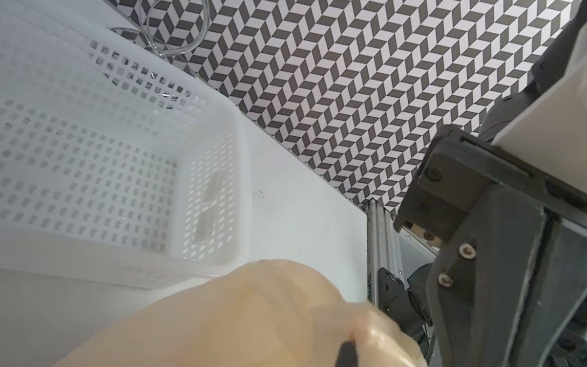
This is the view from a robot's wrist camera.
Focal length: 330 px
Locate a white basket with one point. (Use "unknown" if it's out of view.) x=244, y=198
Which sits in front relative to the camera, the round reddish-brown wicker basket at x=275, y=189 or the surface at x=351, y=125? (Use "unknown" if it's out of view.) unknown
